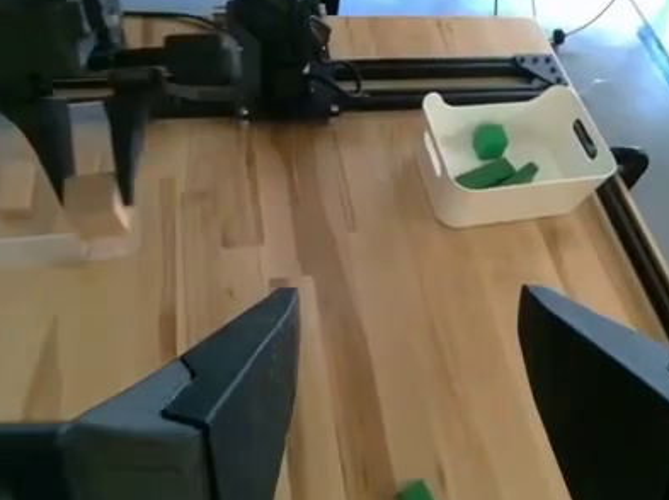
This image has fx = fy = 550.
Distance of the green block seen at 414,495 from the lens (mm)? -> Approximately 452 mm.
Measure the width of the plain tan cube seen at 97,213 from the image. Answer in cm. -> Approximately 3.3 cm.
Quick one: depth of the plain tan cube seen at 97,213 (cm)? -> Approximately 33.9 cm.
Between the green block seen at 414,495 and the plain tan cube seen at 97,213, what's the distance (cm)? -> Approximately 33.0 cm.
